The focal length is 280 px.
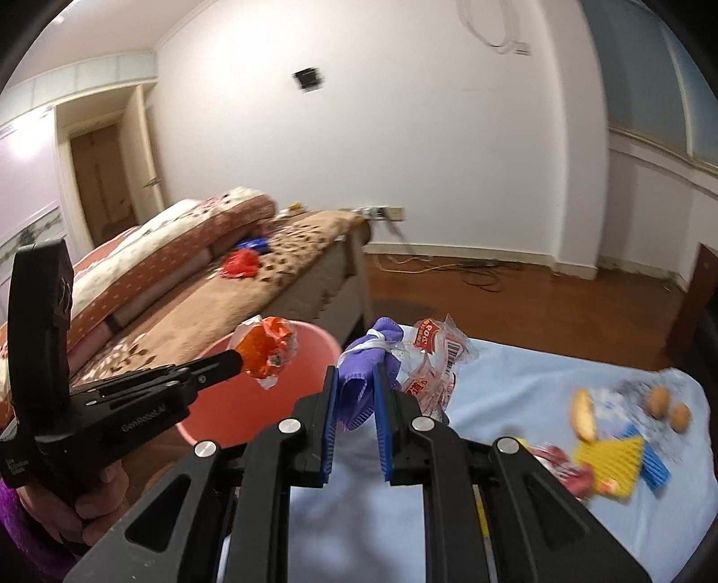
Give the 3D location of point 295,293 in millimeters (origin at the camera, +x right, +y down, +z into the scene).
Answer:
(-155, -28, 692)

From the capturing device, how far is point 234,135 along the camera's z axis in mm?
1734

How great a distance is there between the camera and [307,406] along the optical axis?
92 mm

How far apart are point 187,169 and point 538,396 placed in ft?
9.713

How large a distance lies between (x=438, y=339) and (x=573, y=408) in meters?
0.214

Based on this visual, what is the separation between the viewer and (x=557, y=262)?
1.328 metres

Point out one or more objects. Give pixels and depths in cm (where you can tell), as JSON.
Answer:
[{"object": "white band", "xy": [365, 346]}, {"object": "yellow mesh foam sleeve", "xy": [606, 462]}, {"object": "barcode", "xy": [451, 354], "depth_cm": 17.7}]

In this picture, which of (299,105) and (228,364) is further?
(299,105)

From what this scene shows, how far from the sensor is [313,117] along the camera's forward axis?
149.7 cm

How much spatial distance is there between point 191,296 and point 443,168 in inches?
57.77

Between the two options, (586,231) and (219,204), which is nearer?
(219,204)

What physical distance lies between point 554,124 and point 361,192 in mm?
1313

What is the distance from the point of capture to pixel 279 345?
197 mm

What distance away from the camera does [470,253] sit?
1.621 m

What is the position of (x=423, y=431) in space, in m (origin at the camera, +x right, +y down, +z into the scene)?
(0.020, 0.038, 0.075)

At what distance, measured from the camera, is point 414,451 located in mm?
71

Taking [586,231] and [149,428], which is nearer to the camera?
[149,428]

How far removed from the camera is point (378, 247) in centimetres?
185.3
